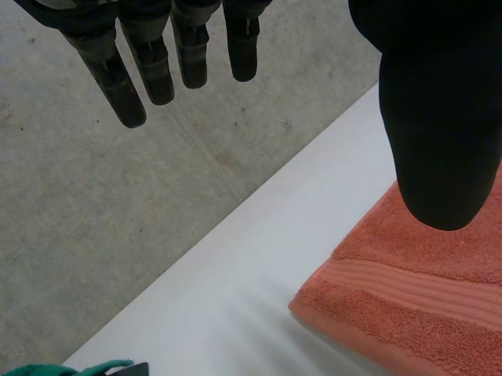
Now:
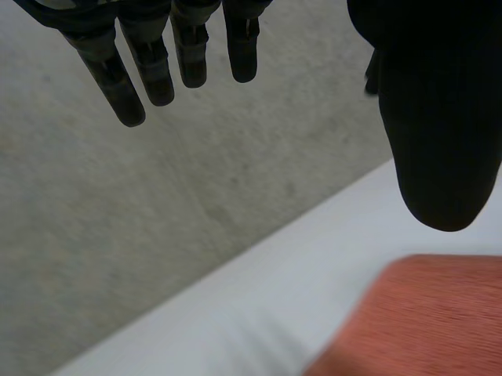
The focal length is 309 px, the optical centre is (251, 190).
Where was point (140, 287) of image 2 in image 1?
[166, 236]
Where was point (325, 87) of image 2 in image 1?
[304, 23]
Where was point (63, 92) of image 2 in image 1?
[53, 53]
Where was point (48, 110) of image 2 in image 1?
[42, 75]
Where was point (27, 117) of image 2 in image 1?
[22, 83]
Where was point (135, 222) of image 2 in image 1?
[150, 176]
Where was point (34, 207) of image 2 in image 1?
[50, 175]
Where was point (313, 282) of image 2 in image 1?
[338, 186]
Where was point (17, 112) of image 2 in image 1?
[11, 80]
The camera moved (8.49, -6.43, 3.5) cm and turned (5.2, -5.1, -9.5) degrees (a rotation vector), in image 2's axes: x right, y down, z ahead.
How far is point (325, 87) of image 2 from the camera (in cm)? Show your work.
In image 1: (304, 23)
Lens distortion: small
Corrected for the turn = (304, 23) rotated by (-5.2, 5.1, 9.5) degrees = (354, 67)
Shift in x = 354 - 325 = 29 px
Pixels from centre = 354 - 251 = 103 px
Depth = (focal length × move right - pixels from centre × move ahead) / shift = (309 × 8.49 - 103 × 3.5) / 29 = (2623.41 - 360.5) / 29 = 2262.91 / 29 = 78.0 cm
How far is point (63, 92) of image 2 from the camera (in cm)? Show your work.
In image 1: (53, 53)
Lens distortion: small
Corrected for the turn = (53, 53) rotated by (-5.2, 5.1, 9.5) degrees = (117, 65)
Shift in x = 117 - 63 = 54 px
Pixels from centre = 117 - 251 = -134 px
Depth = (focal length × move right - pixels from centre × move ahead) / shift = (309 × 8.49 - (-134) × 3.5) / 54 = (2623.41 - (-469)) / 54 = 3092.41 / 54 = 57.3 cm
